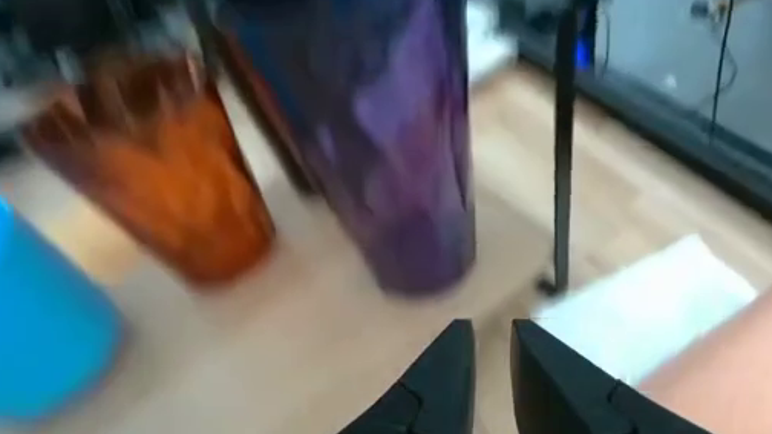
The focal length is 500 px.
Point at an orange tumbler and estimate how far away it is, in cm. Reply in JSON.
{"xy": [164, 174], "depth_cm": 23.5}
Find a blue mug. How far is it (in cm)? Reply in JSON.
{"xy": [26, 312], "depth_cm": 22.6}
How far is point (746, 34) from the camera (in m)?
2.063
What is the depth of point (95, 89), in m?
0.255
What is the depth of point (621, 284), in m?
0.310
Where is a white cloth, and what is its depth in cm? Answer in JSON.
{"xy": [639, 304], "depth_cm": 29.6}
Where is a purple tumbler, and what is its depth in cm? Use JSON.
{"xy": [394, 128], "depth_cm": 19.0}
